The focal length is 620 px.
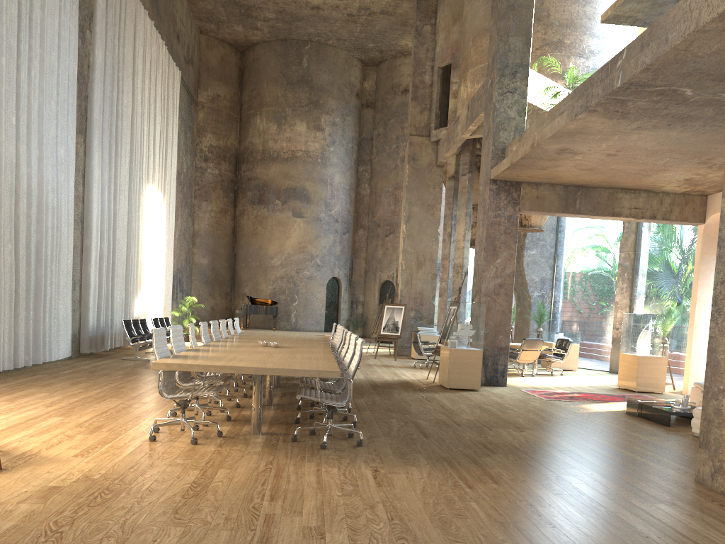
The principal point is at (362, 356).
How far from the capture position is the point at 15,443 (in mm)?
5322

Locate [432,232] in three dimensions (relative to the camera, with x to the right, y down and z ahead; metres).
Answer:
(2.07, -3.67, 18.49)

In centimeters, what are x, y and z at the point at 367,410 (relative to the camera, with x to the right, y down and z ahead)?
(6, 71, 812)

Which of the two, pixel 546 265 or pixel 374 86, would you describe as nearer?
pixel 546 265

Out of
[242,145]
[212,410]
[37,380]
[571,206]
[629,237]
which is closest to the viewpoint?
[212,410]

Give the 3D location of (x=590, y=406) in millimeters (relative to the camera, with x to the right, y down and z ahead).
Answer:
(3550, 789, 9675)

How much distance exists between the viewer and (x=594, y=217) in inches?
471

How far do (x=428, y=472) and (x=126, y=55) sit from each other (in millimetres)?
13904

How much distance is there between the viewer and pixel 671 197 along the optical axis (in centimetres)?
1184

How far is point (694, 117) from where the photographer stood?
754cm

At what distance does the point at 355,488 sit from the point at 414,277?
14.5 metres

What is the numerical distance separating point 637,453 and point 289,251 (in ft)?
64.9

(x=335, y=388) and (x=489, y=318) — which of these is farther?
(x=489, y=318)

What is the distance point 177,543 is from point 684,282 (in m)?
34.1

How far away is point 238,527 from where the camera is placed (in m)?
3.61

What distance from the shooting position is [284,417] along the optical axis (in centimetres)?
726

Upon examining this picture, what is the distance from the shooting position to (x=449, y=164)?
63.9 feet

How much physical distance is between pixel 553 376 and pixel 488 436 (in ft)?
27.9

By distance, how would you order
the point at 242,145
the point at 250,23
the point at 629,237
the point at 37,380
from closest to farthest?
the point at 37,380 → the point at 629,237 → the point at 250,23 → the point at 242,145

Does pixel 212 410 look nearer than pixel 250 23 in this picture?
Yes

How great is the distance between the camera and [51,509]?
373 cm

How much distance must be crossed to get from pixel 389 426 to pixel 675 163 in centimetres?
649

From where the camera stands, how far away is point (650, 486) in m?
5.04
